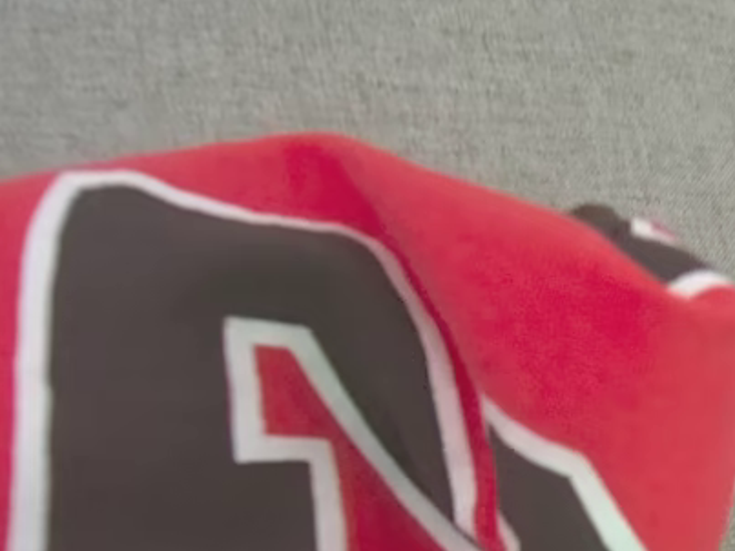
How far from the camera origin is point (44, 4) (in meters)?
0.202

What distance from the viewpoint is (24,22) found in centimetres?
19.8

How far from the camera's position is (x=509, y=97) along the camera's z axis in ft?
0.666

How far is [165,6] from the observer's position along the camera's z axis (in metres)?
0.206

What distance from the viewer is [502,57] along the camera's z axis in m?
0.210

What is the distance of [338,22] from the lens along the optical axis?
211 mm
